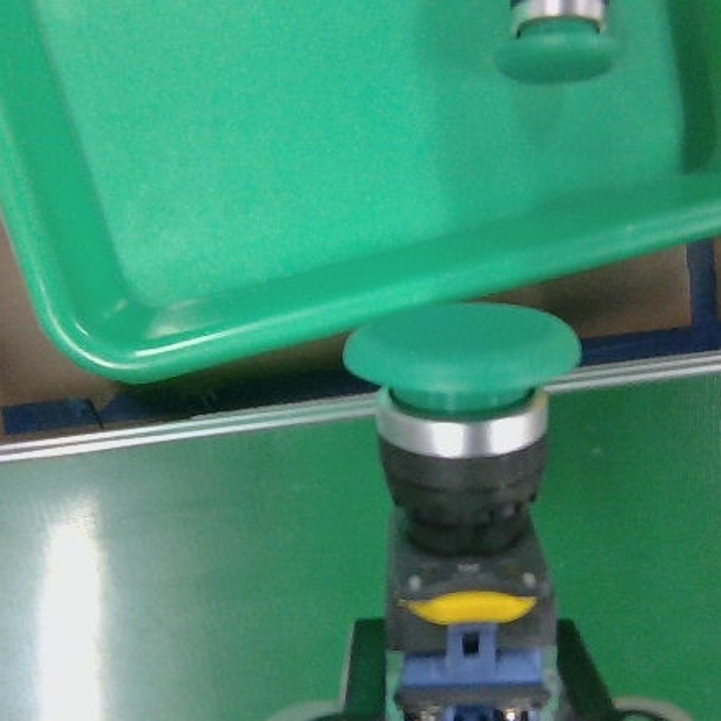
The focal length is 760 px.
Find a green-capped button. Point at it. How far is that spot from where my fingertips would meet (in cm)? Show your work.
Where the fingertips would meet: pixel (462, 667), depth ≈ 16.0 cm
Green-capped button: pixel (459, 359), depth ≈ 12.2 cm
Forward = object depth − fingertip depth = 12.2 − 16.0 = -3.8 cm
Right of the fingertips ≈ -0.3 cm
Down from the fingertips ≈ -6.3 cm
Straight-line distance = √(forward² + right² + down²) = √((-3.8)² + (-0.3)² + (-6.3)²) = 7.4 cm
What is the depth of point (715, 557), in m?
0.219
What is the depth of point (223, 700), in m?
0.210
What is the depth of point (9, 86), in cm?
22.2
